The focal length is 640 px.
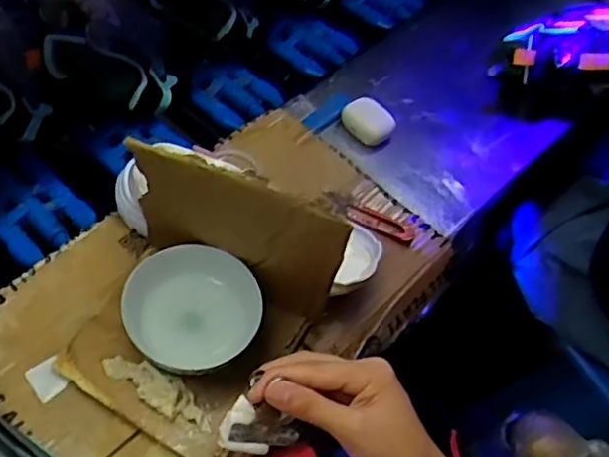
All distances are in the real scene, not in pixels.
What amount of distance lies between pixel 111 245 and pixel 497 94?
1.722ft

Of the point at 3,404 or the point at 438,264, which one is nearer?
the point at 3,404

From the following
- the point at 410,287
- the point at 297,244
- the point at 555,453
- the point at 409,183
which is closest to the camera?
the point at 297,244

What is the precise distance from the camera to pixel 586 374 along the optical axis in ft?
2.839

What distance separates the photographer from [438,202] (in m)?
0.711

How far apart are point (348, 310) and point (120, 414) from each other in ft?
0.732

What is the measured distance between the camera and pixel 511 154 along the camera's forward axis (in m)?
0.781

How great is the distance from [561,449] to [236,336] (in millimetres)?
569

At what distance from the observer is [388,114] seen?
2.384 feet

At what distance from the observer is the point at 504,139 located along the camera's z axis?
0.796 m

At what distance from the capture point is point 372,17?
95.5 centimetres

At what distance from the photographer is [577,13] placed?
0.825 m

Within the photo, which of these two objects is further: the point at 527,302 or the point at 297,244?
the point at 527,302

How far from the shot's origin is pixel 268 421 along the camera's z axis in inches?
15.89

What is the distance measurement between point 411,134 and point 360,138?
0.208ft

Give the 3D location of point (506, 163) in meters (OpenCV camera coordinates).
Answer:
(0.231, -0.075, 0.770)

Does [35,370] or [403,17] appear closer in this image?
[35,370]

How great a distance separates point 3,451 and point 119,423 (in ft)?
0.298

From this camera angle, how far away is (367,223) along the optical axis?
2.112 feet

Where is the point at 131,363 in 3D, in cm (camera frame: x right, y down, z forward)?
(-14.5, 11.3, 51.9)

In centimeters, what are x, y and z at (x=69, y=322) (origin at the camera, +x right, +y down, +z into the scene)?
(-20.9, 8.3, 54.4)

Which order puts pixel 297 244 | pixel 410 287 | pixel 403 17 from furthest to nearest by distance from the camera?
pixel 403 17 > pixel 410 287 > pixel 297 244

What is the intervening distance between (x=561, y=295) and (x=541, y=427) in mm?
178
